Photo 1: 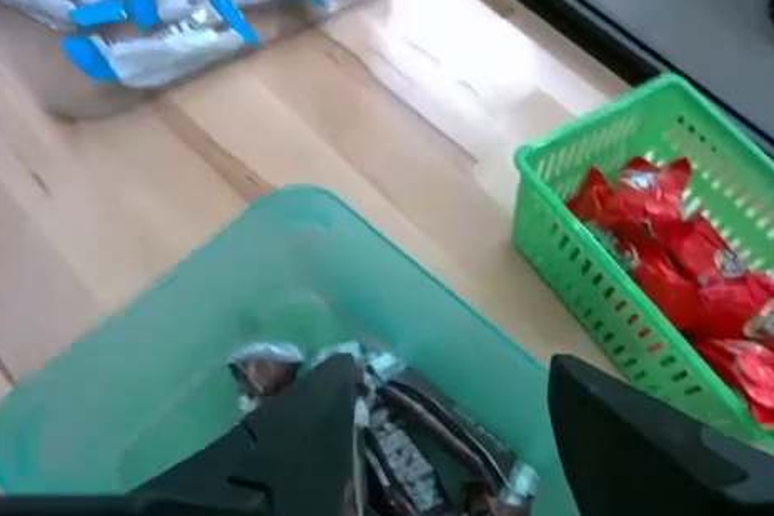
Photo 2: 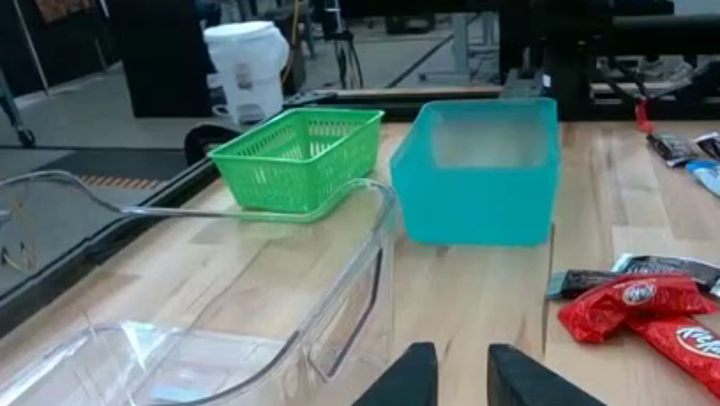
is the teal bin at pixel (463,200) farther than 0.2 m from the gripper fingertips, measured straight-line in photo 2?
Yes
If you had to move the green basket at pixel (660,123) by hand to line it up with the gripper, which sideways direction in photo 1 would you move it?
Left
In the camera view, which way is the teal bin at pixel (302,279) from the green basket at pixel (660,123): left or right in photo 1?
Left
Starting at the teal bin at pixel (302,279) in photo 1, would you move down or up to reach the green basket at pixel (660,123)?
Up
